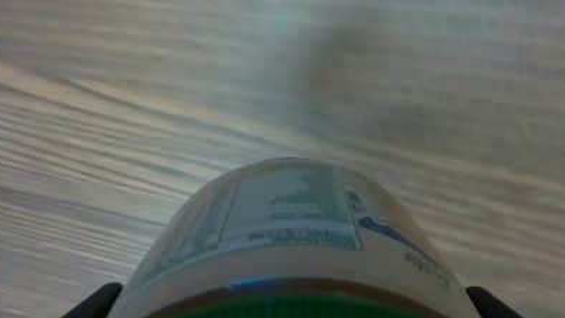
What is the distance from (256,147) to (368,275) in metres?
0.174

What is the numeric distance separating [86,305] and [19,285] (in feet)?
0.841

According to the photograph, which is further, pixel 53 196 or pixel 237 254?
pixel 53 196

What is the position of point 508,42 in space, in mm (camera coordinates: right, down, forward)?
(102, -53, 201)

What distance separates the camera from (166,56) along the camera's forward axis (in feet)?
0.748

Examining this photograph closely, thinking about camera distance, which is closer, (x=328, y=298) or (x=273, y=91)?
(x=328, y=298)

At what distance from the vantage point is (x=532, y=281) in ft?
0.795

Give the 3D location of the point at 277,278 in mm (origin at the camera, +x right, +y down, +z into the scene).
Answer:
(-1, 17, 66)

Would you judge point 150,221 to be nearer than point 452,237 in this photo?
No

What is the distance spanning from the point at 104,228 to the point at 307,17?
16.5cm

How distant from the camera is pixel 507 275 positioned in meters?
0.243

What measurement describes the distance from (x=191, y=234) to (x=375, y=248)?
3.2 centimetres

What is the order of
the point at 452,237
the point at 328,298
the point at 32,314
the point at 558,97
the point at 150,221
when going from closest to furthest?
the point at 328,298
the point at 558,97
the point at 452,237
the point at 150,221
the point at 32,314

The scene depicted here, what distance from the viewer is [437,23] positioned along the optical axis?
20.3cm

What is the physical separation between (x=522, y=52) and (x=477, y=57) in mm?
20

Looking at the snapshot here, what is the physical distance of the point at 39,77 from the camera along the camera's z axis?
9.55 inches

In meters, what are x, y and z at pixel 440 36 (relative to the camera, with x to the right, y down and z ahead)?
(0.072, -0.056, 0.205)

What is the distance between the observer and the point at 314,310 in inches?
2.41

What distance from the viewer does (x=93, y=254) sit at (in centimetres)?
27.9

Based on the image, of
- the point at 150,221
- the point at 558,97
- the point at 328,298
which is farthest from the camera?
the point at 150,221

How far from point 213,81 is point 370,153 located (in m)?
0.085

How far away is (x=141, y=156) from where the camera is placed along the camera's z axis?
250 millimetres

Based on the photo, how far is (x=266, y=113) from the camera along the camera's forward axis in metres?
0.231
